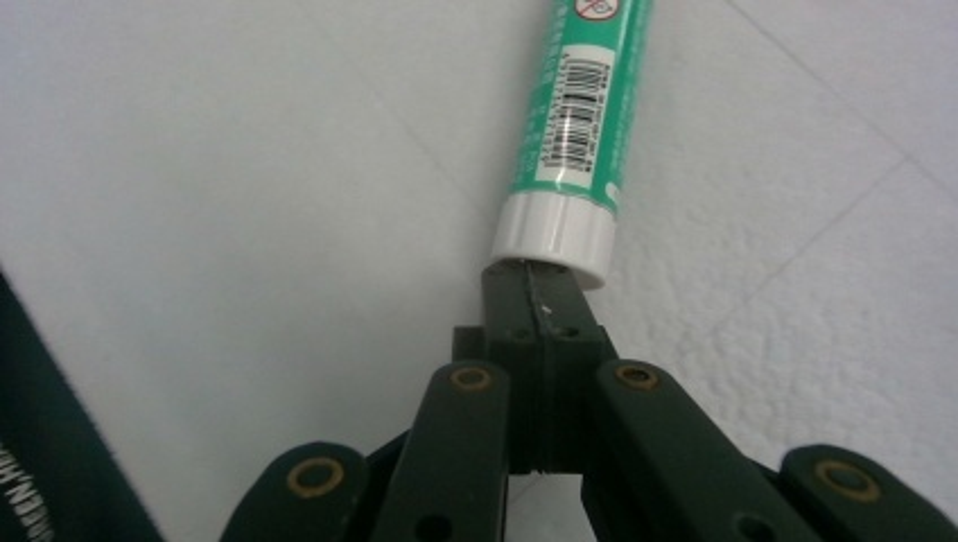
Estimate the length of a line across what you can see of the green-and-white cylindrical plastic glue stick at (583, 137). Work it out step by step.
True size ~ 2.4 cm
Edges: (527, 126), (626, 146)
Size in pixels = sqrt((626 - 527)**2 + (146 - 126)**2) = 101 px
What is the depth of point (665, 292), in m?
0.122
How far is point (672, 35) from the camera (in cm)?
13.5
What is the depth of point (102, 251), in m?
0.132
